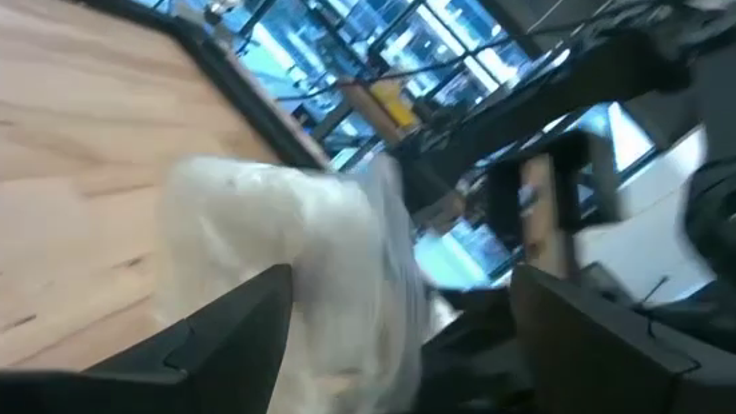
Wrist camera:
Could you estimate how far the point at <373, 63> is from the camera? Maybe 424.2 centimetres.
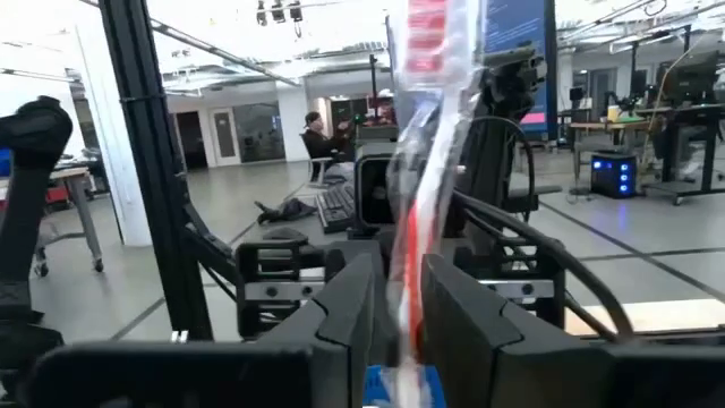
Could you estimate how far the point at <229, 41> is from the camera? Maybe 466.9 centimetres.
